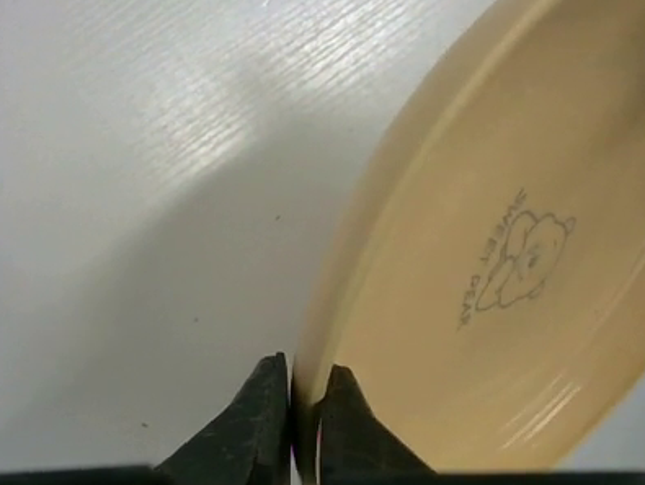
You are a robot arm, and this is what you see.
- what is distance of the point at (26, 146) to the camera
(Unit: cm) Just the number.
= 27.2
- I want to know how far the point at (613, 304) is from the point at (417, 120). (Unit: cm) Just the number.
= 15.2
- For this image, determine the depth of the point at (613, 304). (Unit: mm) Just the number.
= 231
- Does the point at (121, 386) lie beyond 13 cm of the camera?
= Yes.
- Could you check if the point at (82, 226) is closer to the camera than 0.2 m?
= No.
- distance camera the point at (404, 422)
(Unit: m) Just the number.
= 0.187
